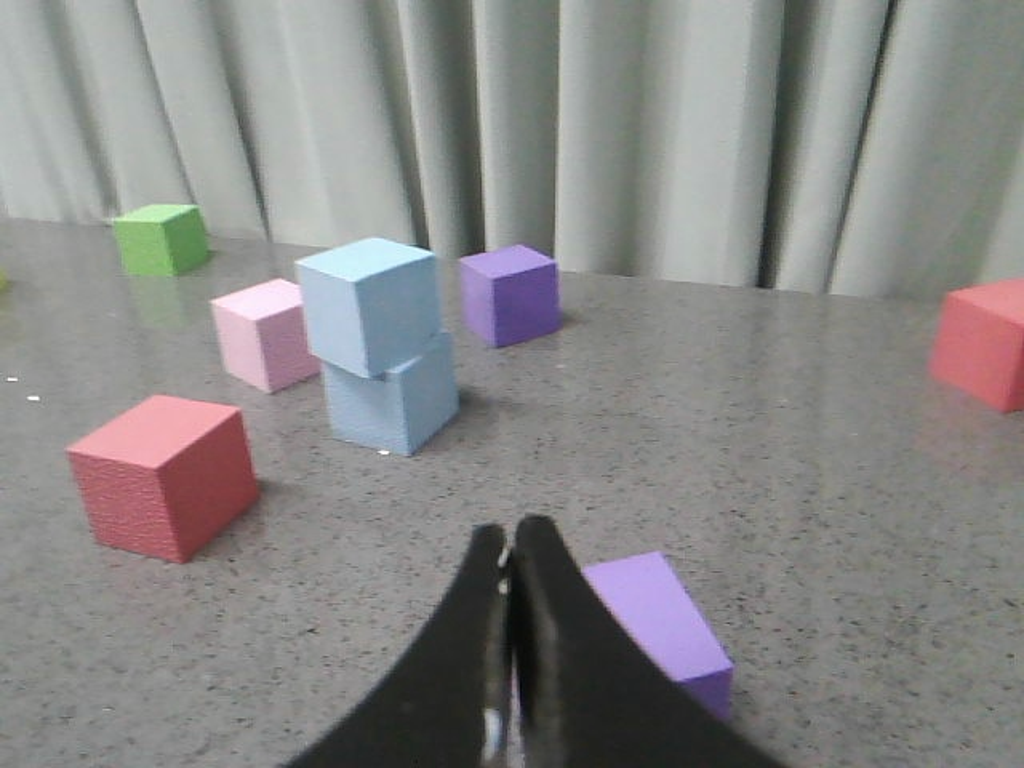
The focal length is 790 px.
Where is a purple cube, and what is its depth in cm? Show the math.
Pixel: (509, 284)
Edges: (462, 299), (558, 292)
Size in the image = √((558 - 462)² + (299 - 292)²) = 96 px
Actual size ≈ 7.9 cm
Distance = focal length · actual size / size in the image = 790 · 7.9 / 96 = 65.0 cm
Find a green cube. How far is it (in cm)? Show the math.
Pixel: (162, 239)
Edges: (160, 205), (160, 274)
Size in the image = 274 - 205 = 69 px
Actual size ≈ 7.3 cm
Distance = focal length · actual size / size in the image = 790 · 7.3 / 69 = 83.6 cm
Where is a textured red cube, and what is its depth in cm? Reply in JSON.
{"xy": [165, 476], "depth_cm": 39.1}
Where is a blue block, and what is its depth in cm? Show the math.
Pixel: (372, 303)
Edges: (306, 318), (437, 297)
Size in the image = √((437 - 306)² + (318 - 297)²) = 133 px
Actual size ≈ 7.9 cm
Distance = focal length · actual size / size in the image = 790 · 7.9 / 133 = 46.9 cm
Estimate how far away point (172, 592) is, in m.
0.391
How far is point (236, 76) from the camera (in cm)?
86.3
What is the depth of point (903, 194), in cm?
63.4
